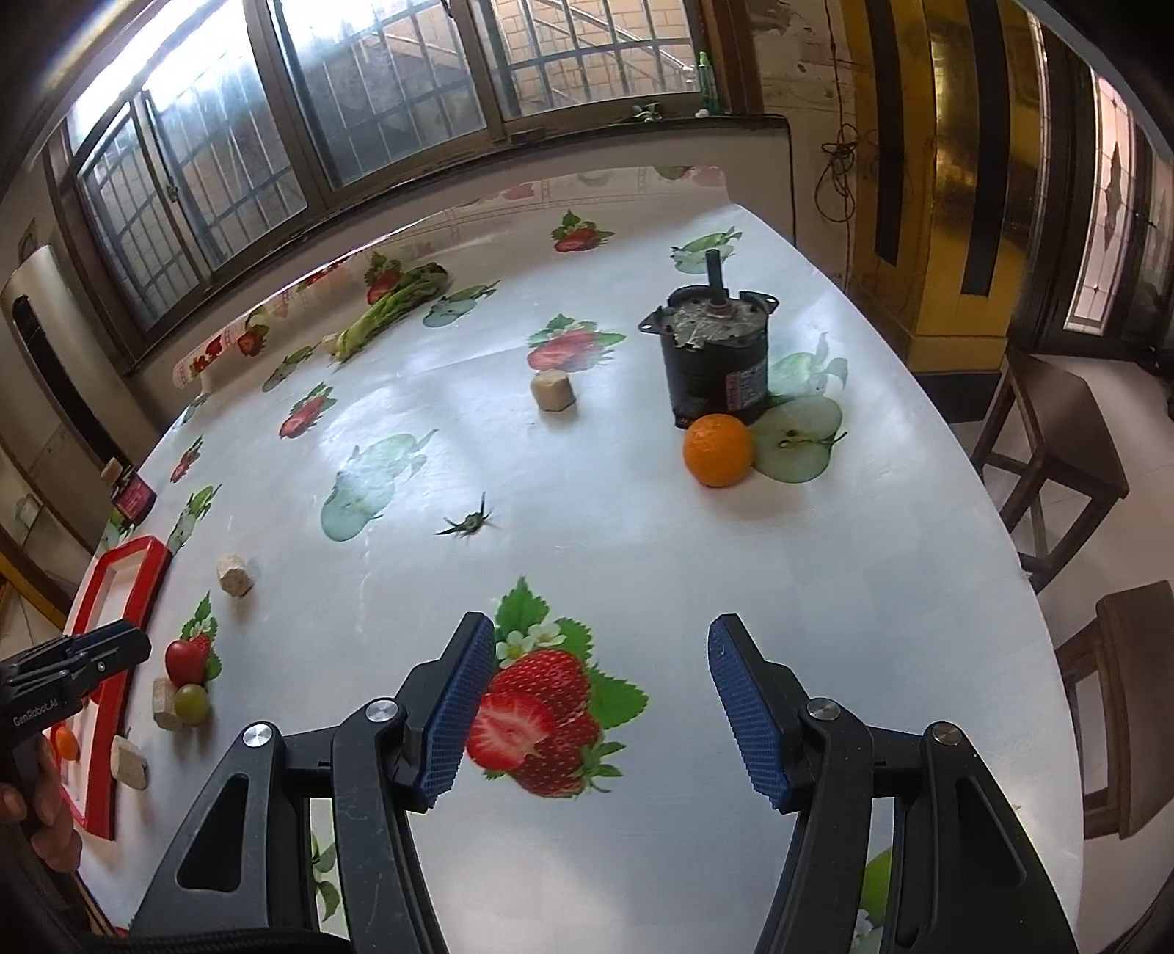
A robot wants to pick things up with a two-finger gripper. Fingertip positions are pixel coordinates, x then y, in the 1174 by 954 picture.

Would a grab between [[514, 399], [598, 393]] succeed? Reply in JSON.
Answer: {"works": true}

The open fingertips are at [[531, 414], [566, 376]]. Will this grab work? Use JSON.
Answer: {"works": true}

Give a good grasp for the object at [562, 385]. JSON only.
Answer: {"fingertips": [[519, 408], [588, 385]]}

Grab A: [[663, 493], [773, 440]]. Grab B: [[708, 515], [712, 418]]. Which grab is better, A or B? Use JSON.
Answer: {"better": "A", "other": "blocked"}

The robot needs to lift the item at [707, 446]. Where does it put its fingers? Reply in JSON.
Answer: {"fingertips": [[643, 465], [789, 455]]}

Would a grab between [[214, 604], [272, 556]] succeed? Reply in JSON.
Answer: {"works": true}

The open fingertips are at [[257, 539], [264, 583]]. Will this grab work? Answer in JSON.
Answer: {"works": false, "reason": "misses"}

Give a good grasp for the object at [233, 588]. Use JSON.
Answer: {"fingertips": [[224, 609], [257, 553]]}

